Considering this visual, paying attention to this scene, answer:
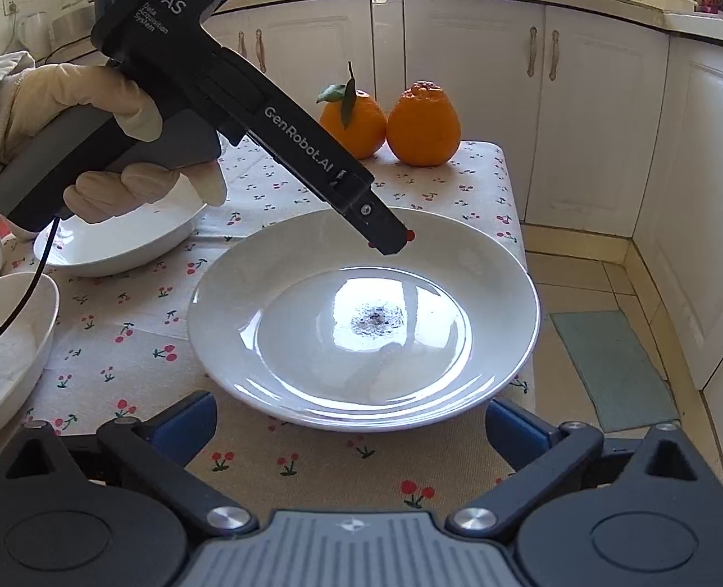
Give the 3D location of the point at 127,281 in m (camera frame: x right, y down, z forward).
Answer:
(-0.179, -0.009, 0.286)

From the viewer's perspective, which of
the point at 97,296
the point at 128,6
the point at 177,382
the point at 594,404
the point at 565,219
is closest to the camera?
the point at 128,6

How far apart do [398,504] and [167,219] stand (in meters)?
0.33

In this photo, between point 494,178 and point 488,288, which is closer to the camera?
point 488,288

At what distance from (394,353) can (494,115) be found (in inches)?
41.84

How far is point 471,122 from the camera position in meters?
1.09

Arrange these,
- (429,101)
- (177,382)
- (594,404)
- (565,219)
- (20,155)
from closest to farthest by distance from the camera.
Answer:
1. (20,155)
2. (177,382)
3. (429,101)
4. (594,404)
5. (565,219)

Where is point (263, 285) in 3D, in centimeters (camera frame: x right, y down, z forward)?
(-5.8, -0.5, 24.6)

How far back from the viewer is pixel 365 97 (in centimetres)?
42.6

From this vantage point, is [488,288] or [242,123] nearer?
[242,123]

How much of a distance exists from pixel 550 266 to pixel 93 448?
1.31 metres

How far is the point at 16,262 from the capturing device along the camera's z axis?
328 millimetres

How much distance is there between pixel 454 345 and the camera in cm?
20.8

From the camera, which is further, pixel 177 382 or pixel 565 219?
pixel 565 219

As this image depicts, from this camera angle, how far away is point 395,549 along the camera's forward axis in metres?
0.05

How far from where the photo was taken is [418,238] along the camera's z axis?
10.56 inches

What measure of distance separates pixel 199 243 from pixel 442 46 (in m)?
0.97

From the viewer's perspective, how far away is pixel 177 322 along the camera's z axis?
248 mm

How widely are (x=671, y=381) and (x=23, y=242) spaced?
125.9cm

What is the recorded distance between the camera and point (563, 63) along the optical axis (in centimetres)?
90.9

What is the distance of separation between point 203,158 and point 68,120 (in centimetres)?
6.8

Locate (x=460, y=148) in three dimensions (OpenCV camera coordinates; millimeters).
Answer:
(121, -176, 482)

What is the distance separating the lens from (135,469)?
66 millimetres
